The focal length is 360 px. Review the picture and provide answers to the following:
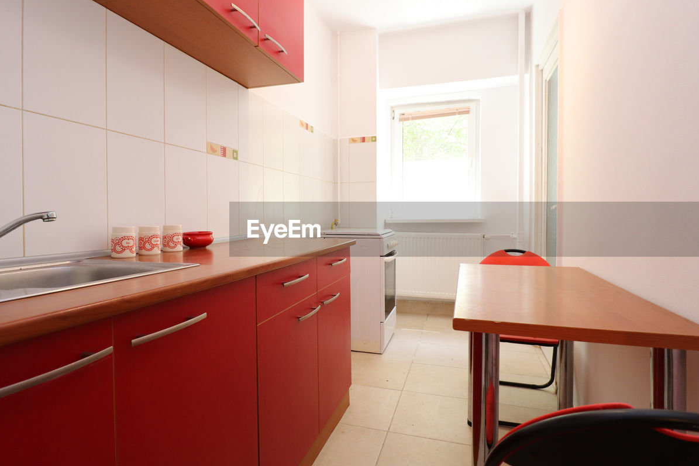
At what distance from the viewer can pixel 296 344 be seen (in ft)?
4.52

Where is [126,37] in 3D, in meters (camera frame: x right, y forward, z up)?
(-0.82, 1.31, 0.72)

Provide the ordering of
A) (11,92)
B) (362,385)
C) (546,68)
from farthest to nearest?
(546,68) > (362,385) > (11,92)

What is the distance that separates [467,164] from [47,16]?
11.5ft

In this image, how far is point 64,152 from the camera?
1.10 m

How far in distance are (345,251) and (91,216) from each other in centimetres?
120

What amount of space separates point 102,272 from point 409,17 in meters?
3.25

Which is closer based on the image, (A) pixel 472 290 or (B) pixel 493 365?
(B) pixel 493 365

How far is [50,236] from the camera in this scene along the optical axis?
1.06m

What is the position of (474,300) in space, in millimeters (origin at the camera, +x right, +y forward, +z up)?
(355, 1043, -192)

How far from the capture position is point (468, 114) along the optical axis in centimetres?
380

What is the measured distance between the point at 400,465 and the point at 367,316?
1.35 m

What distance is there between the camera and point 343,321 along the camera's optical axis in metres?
1.94

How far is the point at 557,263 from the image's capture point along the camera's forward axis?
216 cm

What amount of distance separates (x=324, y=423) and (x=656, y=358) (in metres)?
1.29

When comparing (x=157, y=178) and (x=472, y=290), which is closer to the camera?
(x=472, y=290)

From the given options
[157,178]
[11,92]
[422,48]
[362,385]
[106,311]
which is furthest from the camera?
[422,48]

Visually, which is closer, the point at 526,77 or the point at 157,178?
the point at 157,178

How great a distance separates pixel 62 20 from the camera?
1.09 metres

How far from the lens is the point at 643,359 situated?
1.10 meters

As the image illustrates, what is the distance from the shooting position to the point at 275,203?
241cm

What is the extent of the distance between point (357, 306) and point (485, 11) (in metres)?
2.79

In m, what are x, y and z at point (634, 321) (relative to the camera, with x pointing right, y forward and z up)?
(0.65, 0.84, -0.20)
